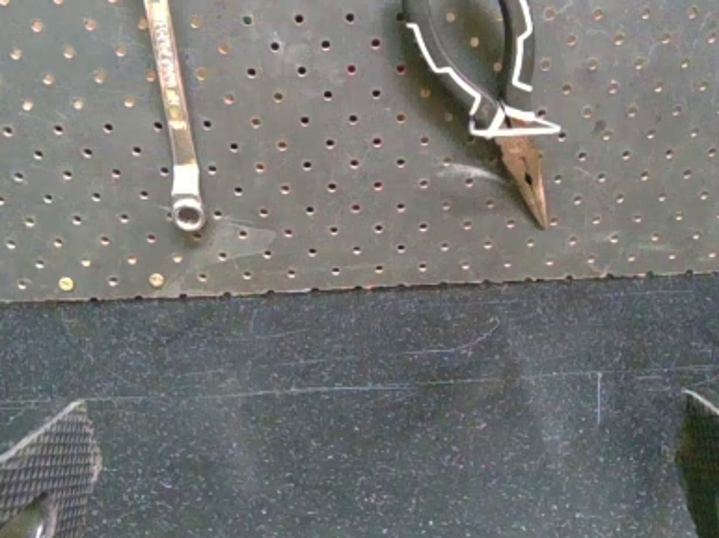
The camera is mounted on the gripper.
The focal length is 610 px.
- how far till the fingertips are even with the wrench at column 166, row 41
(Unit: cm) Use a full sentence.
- Along the gripper's pointing direction, the wrench at column 166, row 41 lies ahead of the fingertips by 22 centimeters.
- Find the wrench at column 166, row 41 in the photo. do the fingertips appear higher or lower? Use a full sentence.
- The fingertips are lower in the photo.
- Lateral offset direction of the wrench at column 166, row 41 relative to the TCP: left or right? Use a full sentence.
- With respect to the fingers, the wrench at column 166, row 41 is located on the left.
